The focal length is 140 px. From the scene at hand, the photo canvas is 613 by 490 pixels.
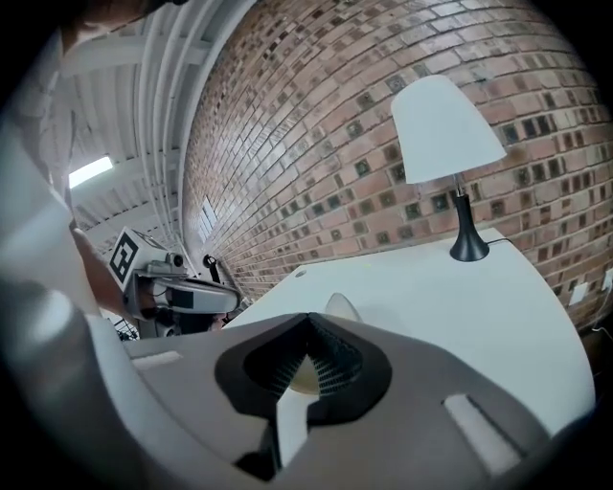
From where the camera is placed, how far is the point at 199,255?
291.4 centimetres

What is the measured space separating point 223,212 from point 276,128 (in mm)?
885

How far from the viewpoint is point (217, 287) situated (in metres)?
0.158

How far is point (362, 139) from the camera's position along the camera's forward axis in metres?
0.364

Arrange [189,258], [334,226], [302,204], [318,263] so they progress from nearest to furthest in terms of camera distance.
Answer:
[334,226], [302,204], [318,263], [189,258]

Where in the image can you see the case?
(341, 306)

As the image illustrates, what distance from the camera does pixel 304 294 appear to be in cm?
45.9

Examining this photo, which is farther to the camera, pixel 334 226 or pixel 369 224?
pixel 334 226

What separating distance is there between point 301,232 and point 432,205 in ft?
1.699

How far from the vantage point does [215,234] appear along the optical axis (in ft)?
4.938

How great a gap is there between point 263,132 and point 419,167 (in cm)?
65.4

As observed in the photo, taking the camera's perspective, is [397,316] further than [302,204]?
No

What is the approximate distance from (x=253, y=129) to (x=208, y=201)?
100.4 centimetres

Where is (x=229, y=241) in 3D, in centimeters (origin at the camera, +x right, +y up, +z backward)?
(-75.6, 1.5, -129.0)

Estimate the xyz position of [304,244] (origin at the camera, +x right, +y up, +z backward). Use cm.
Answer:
(-2.0, -0.6, -69.7)

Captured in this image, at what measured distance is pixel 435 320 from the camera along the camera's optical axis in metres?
0.168

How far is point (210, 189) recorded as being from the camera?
1135 millimetres

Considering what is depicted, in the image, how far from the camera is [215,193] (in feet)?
3.613
